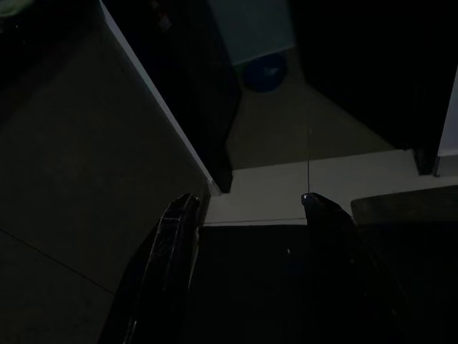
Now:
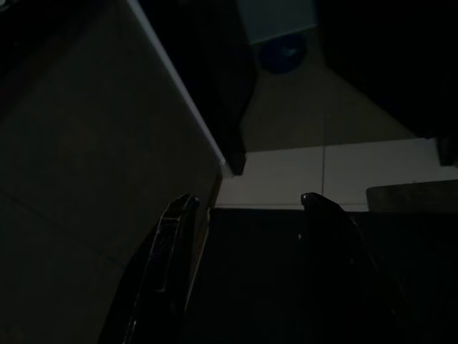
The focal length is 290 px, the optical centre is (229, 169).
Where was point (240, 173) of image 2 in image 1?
[228, 191]
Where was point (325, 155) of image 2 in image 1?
[309, 170]
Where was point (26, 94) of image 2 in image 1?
[11, 122]
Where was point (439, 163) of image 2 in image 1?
[418, 173]
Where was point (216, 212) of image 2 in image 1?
[205, 230]
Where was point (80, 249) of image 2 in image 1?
[66, 274]
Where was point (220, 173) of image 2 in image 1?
[207, 192]
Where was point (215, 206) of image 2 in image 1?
[204, 224]
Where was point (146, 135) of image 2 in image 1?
[132, 157]
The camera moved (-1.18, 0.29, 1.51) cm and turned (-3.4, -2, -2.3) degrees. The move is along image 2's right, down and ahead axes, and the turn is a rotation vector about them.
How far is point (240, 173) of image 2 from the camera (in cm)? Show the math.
Same point in image 1: (228, 191)
Lens distortion: small
Without the rotation = (228, 191) rotated by (3.4, 2, 2.3) degrees = (238, 174)
Shift in x = 238 − 240 = -2 px, too small to triangulate
Estimated depth ≈ 113.4 cm
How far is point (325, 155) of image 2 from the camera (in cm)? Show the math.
Same point in image 1: (309, 170)
Lens distortion: small
Without the rotation = (309, 170) rotated by (3.4, 2, 2.3) degrees = (320, 156)
Shift in x = 320 − 325 = -5 px, too small to triangulate
Estimated depth ≈ 103.3 cm
